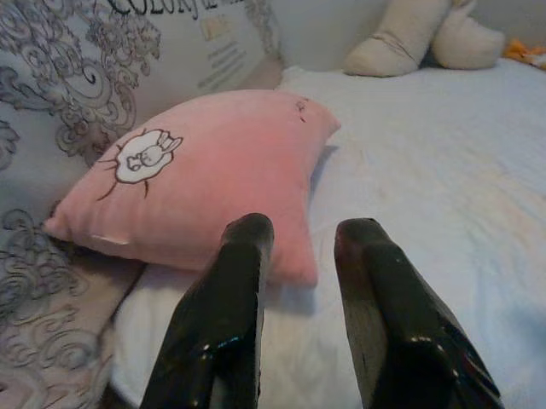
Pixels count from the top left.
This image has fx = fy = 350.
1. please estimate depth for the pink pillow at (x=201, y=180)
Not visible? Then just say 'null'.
338 mm
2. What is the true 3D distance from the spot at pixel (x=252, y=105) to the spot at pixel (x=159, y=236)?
231 mm
